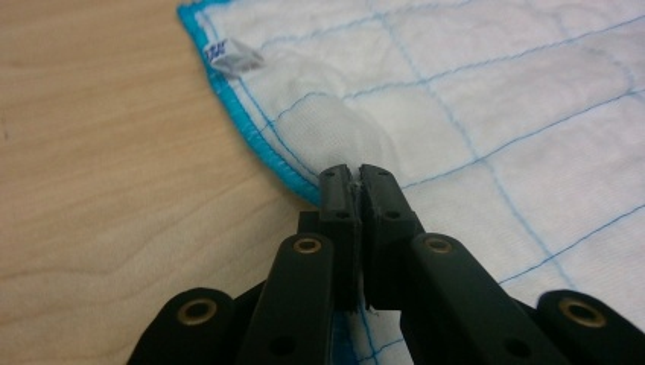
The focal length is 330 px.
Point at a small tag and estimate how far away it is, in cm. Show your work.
Location: (233, 58)
Opposite edges: (211, 66), (250, 48)
Size in pixels = sqrt((250 - 211)^2 + (66 - 48)^2) = 43 px
Real size: about 1.9 cm
Distance from the camera = focal length * real size / size in pixels = 330 * 1.9 / 43 = 14.6 cm
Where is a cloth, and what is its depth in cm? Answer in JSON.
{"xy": [475, 95], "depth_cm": 15.2}
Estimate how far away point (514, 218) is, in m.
0.124
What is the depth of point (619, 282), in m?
0.115
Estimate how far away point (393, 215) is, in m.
0.078
